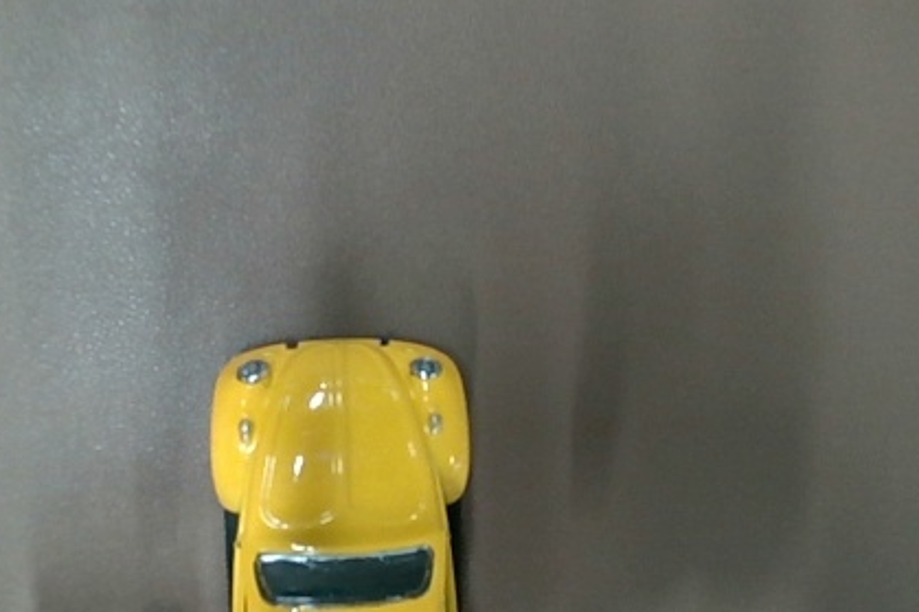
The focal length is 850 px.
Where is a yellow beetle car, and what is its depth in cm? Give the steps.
Location: (338, 437)
Edges: (231, 604), (457, 604)
Size in the image = 457 − 231 = 226 px
True size ≈ 4.0 cm
Depth = focal length × true size / size in the image = 850 × 4.0 / 226 = 15.0 cm
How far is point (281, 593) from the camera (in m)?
0.14
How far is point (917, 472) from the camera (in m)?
0.18
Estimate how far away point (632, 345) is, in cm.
17.3
